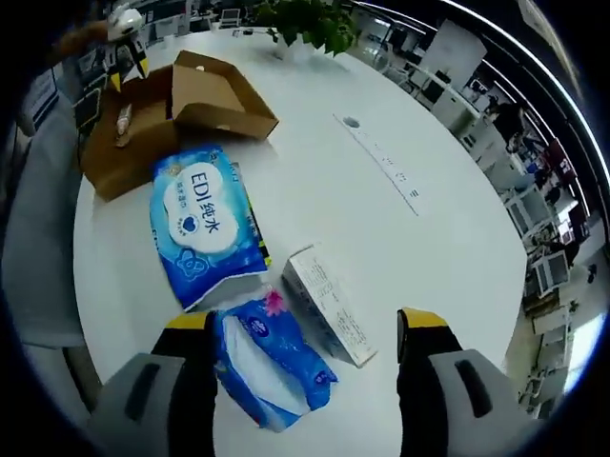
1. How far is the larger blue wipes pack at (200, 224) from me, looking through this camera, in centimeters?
18.7 centimeters
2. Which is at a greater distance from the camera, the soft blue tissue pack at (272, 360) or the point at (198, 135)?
the point at (198, 135)
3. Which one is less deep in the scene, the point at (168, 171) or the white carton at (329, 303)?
the white carton at (329, 303)
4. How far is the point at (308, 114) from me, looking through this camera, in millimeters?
387 millimeters
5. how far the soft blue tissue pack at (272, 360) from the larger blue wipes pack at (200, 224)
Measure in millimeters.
146 millimeters
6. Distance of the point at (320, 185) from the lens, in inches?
11.7 inches
